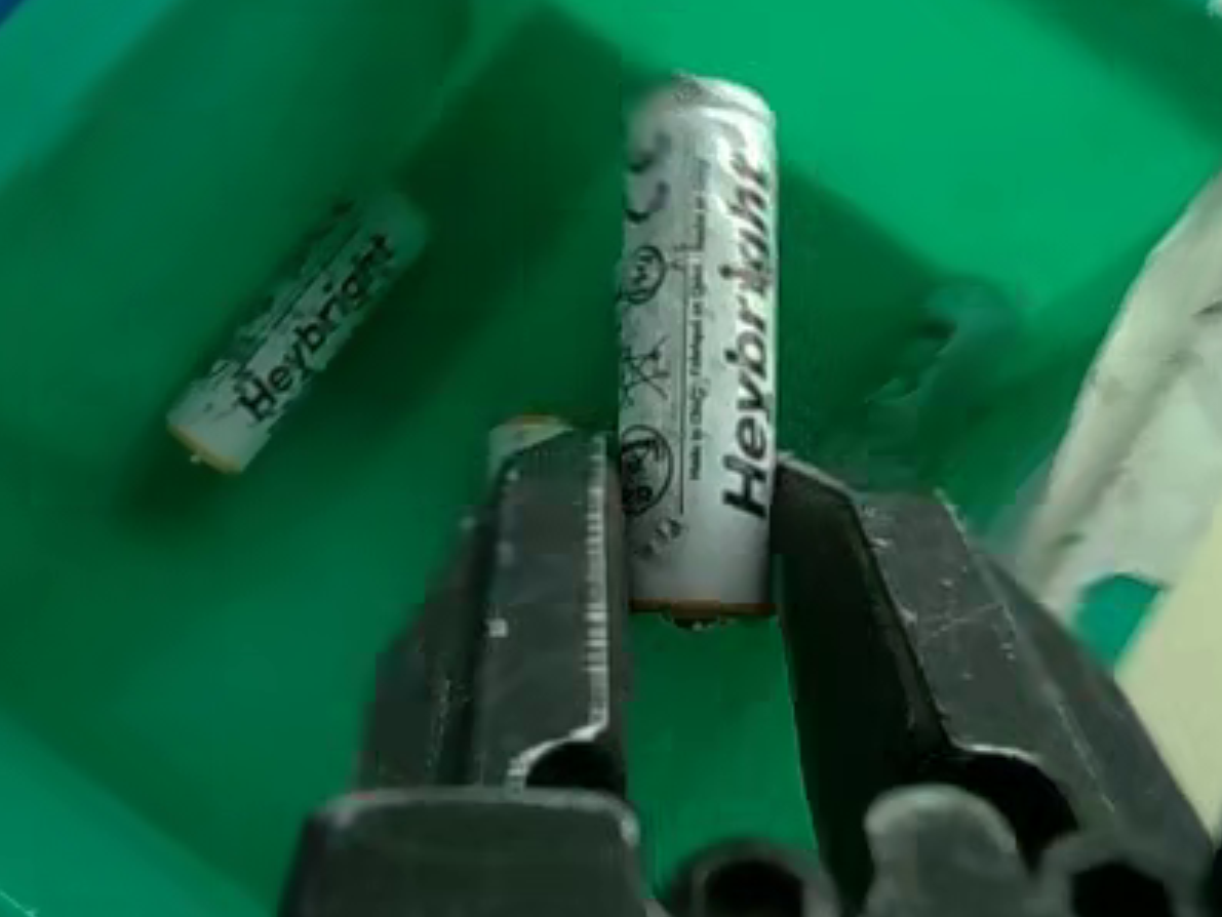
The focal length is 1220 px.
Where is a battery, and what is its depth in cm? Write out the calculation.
Location: (694, 330)
Edge pixels: (617, 349), (777, 349)
Apparent span = 777 - 617 = 160 px
Physical span ≈ 1.6 cm
Distance from the camera = focal length × physical span / apparent span = 1220 × 1.6 / 160 = 12.2 cm
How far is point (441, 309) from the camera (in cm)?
19.9
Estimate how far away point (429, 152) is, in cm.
20.5
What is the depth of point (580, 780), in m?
0.067
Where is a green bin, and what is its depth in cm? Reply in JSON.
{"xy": [100, 736], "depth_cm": 17.4}
